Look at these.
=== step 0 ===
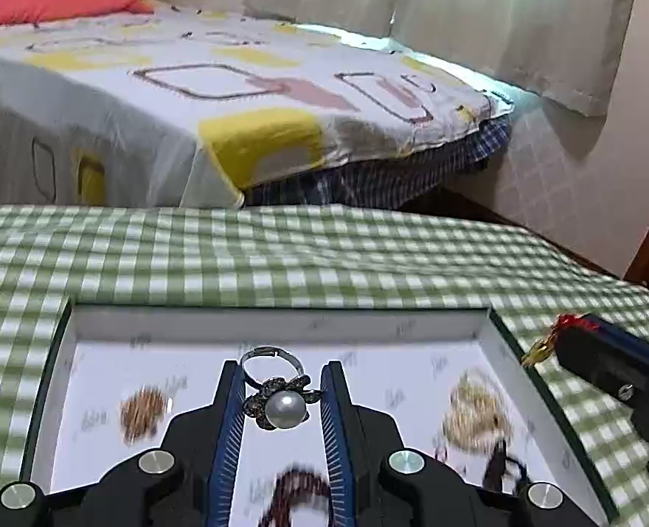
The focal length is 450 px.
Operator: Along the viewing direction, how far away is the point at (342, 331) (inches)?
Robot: 13.2 in.
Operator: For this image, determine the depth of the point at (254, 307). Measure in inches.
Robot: Roughly 12.2 in from the viewpoint.
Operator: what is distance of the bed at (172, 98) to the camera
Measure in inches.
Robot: Close to 22.4 in.
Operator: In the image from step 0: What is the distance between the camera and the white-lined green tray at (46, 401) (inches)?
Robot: 8.3 in or so.
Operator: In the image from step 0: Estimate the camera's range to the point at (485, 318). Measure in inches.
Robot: It's 14.5 in away.
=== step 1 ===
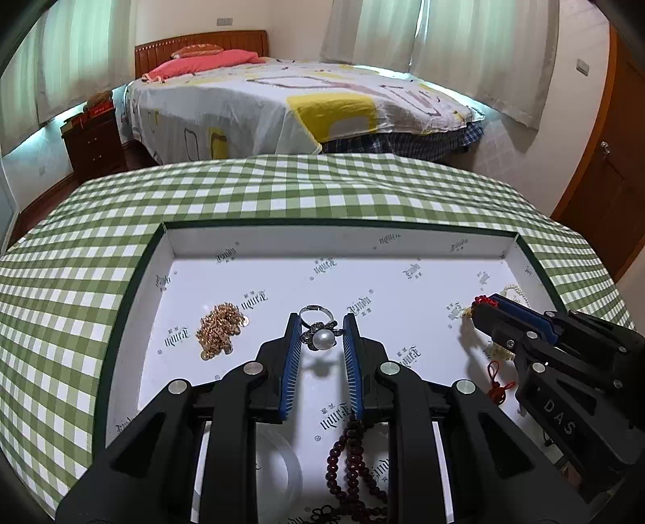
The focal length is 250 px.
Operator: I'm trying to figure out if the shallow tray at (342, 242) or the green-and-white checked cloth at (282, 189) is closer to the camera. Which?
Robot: The closer one is the shallow tray.
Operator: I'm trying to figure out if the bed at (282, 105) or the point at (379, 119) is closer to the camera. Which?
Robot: The bed at (282, 105) is closer to the camera.
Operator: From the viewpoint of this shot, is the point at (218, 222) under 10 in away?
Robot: Yes.
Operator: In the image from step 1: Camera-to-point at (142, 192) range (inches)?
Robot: Its depth is about 9.2 in.
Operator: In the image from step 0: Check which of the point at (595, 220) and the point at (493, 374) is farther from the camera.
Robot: The point at (595, 220) is deeper.
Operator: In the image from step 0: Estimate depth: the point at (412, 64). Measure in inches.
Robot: Maybe 58.6 in.
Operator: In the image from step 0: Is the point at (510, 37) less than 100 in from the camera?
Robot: Yes.
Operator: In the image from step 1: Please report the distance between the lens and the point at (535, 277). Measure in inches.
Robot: Roughly 6.8 in from the viewpoint.
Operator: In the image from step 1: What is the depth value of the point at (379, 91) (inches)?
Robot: Somewhere near 24.3 in.
